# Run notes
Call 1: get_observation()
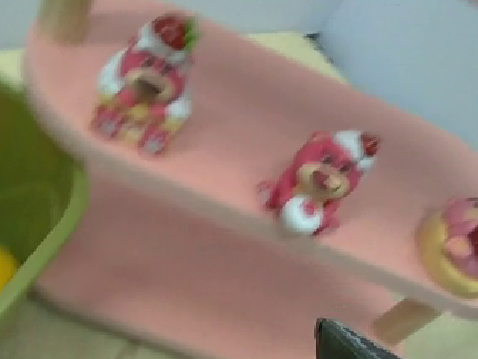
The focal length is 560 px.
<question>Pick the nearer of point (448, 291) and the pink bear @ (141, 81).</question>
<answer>the pink bear @ (141, 81)</answer>
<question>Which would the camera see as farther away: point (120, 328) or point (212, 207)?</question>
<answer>point (120, 328)</answer>
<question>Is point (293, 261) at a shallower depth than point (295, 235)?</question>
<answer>no</answer>
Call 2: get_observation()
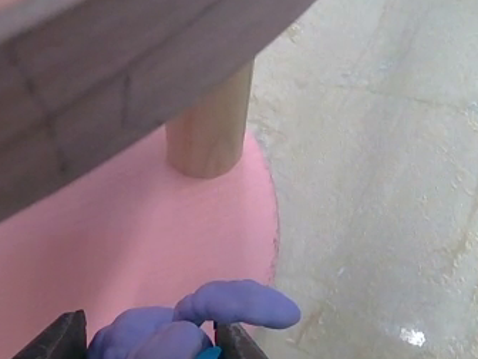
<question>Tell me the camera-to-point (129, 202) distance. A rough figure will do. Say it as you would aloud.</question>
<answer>eight inches</answer>
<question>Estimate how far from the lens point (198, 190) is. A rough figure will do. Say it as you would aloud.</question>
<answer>eight inches</answer>
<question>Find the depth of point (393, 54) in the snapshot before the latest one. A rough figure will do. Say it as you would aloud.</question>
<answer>thirty-five inches</answer>
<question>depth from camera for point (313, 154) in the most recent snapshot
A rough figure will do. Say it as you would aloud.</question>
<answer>ten inches</answer>
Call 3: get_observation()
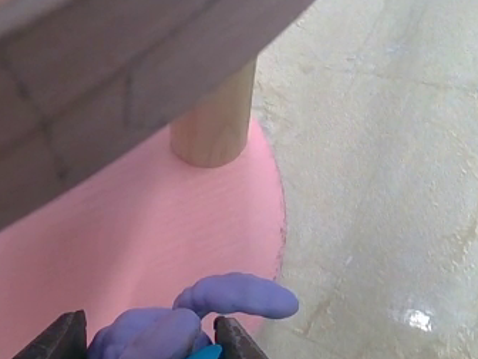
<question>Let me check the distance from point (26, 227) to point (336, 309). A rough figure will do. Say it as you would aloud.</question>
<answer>five inches</answer>
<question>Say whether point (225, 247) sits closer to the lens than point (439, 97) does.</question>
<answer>yes</answer>
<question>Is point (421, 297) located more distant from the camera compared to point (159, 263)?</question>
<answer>yes</answer>
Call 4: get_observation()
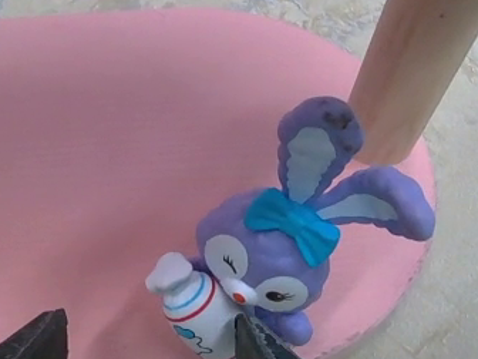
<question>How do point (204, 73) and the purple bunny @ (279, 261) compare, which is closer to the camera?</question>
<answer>the purple bunny @ (279, 261)</answer>
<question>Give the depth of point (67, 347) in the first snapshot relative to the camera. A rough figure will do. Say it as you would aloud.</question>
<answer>sixteen inches</answer>
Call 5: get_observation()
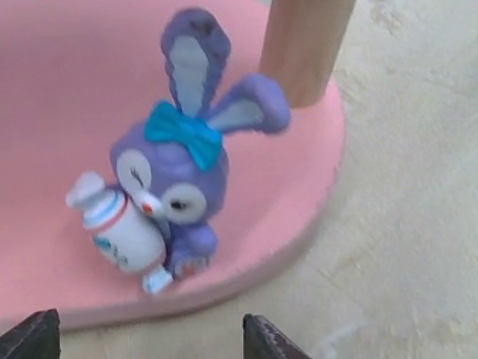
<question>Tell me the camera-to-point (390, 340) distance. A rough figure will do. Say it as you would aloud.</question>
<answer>eight inches</answer>
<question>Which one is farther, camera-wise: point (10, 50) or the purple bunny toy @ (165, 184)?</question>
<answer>point (10, 50)</answer>
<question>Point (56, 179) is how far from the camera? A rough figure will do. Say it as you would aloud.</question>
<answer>eight inches</answer>
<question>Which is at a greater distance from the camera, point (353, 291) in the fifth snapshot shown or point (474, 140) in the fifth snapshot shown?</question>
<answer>point (474, 140) in the fifth snapshot shown</answer>
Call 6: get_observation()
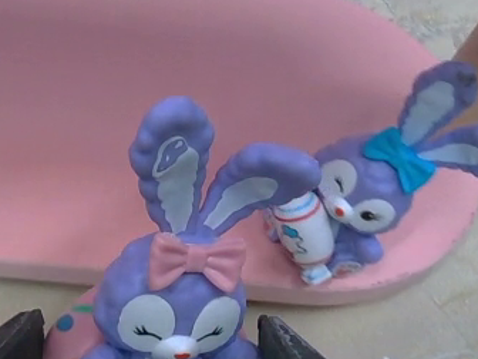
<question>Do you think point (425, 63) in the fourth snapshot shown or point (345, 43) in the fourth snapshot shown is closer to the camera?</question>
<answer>point (425, 63) in the fourth snapshot shown</answer>
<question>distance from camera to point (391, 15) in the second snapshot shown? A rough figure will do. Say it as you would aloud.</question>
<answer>twelve inches</answer>
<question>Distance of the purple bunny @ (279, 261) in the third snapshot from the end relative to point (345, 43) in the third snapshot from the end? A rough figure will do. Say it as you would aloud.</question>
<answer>eight inches</answer>
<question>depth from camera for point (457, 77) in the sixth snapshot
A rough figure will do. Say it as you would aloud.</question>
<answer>six inches</answer>
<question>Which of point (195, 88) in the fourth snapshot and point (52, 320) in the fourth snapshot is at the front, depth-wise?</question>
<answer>point (52, 320) in the fourth snapshot</answer>
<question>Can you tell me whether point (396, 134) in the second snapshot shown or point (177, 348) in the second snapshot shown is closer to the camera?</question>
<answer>point (177, 348) in the second snapshot shown</answer>
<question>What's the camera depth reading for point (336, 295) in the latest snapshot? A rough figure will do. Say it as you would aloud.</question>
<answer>nine inches</answer>
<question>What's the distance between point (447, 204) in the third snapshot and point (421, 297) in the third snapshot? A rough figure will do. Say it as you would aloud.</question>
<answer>two inches</answer>
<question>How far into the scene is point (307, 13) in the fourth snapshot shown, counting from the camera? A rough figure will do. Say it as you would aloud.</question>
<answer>thirteen inches</answer>
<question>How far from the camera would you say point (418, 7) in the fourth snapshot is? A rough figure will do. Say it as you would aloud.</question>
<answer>seven inches</answer>
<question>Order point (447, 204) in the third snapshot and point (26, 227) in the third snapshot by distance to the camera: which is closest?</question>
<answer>point (26, 227) in the third snapshot</answer>
